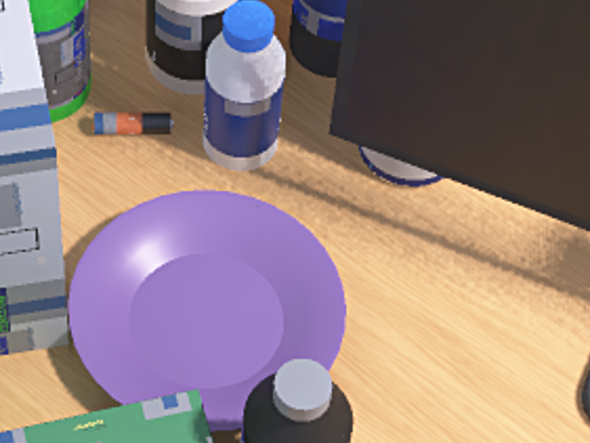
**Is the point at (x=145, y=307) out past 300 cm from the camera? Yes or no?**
no

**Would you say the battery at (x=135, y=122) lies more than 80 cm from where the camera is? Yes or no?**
yes

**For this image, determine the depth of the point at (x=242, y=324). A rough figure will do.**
~117 cm

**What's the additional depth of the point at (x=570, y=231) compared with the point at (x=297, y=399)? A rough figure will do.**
~22 cm

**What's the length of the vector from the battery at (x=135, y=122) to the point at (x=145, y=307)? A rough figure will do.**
~13 cm

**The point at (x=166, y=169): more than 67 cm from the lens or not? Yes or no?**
yes

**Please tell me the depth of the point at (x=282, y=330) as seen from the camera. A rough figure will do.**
~117 cm

